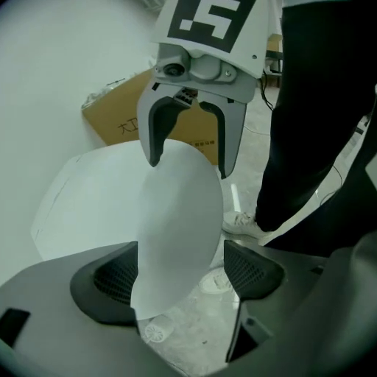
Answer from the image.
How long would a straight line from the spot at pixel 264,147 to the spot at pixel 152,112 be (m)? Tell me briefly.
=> Best guess: 1.048 metres.
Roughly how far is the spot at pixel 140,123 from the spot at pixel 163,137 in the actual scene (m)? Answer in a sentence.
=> It's about 0.036 metres.
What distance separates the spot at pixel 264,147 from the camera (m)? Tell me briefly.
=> Close to 0.836 metres.
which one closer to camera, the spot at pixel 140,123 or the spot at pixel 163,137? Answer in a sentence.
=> The nearer one is the spot at pixel 140,123.
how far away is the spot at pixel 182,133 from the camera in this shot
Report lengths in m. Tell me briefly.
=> Looks like 0.610 metres.
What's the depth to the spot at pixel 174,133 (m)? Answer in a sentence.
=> It's about 0.610 metres away.
